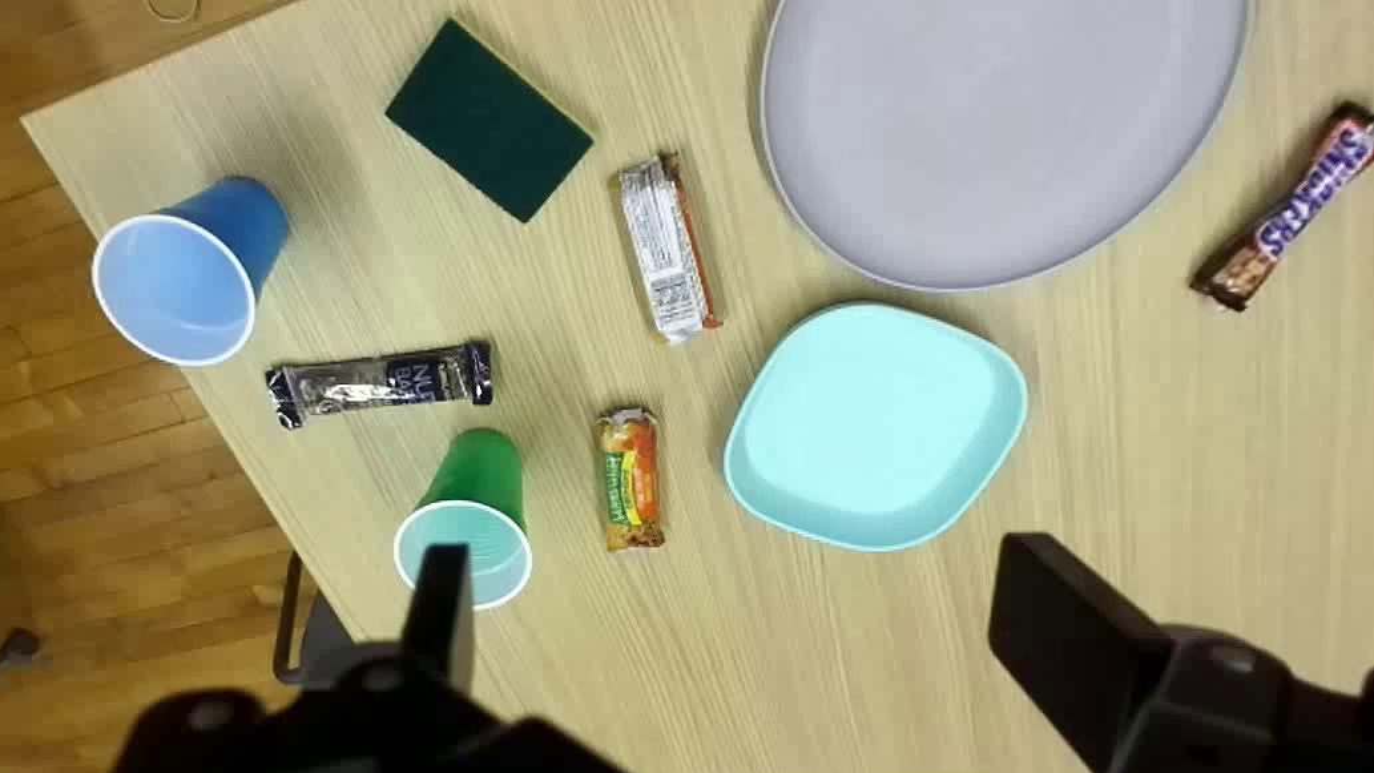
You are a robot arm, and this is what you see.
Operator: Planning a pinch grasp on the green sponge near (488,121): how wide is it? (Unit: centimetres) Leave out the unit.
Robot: 6.8
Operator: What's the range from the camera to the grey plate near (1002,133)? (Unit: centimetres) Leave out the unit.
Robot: 58.5
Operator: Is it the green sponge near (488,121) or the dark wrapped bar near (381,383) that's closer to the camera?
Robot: green sponge
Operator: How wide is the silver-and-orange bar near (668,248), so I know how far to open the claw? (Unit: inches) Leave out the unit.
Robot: 1.8
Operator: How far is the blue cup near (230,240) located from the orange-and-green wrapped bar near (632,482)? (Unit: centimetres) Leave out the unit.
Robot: 32.3
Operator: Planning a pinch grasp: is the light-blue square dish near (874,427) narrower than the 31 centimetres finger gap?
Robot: yep
